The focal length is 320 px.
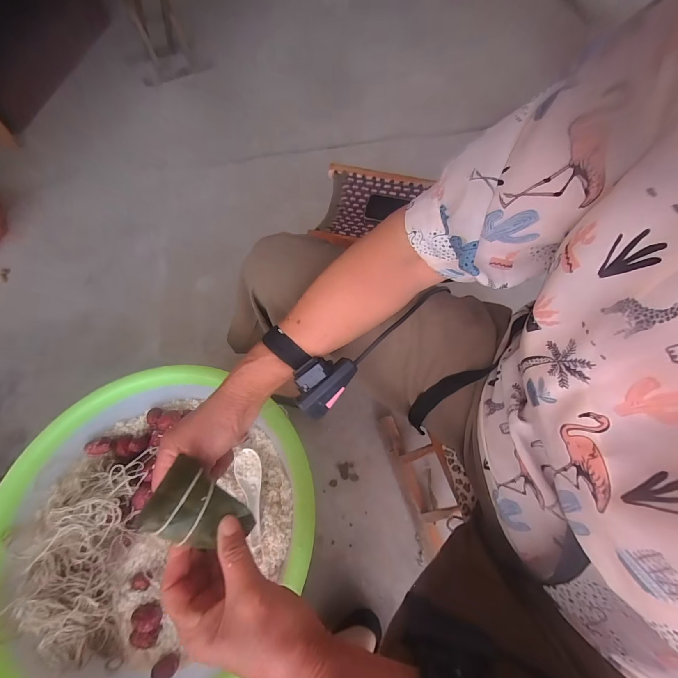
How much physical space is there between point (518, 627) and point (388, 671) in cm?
12.7

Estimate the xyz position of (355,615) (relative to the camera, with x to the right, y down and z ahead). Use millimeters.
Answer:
(31, 537, 612)

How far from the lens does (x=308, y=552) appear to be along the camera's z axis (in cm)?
33.8

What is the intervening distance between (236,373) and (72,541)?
31.0 cm

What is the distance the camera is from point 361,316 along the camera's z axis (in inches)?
12.20

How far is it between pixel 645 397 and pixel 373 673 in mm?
255

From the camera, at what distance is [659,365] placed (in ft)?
0.589

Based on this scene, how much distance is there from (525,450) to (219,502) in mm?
266

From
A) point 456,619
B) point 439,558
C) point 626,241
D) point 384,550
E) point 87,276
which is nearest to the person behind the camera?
point 626,241

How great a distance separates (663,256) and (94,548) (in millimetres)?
596

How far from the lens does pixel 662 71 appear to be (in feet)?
0.473

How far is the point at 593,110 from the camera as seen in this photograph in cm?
17.1

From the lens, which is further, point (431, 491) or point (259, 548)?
point (431, 491)

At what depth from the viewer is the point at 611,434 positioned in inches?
7.64

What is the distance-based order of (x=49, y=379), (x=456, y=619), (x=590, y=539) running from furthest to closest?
(x=49, y=379)
(x=456, y=619)
(x=590, y=539)

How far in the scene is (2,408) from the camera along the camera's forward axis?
802mm

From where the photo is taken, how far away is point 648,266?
0.175 metres

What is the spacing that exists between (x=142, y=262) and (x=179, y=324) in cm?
34.2

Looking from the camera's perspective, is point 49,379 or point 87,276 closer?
point 49,379

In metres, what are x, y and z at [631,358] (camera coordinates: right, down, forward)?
(0.174, 0.011, 0.187)

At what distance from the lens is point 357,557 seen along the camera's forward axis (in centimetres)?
66.9

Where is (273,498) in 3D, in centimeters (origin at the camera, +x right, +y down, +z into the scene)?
(-8.6, 21.0, 41.6)

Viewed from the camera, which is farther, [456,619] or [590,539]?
[456,619]
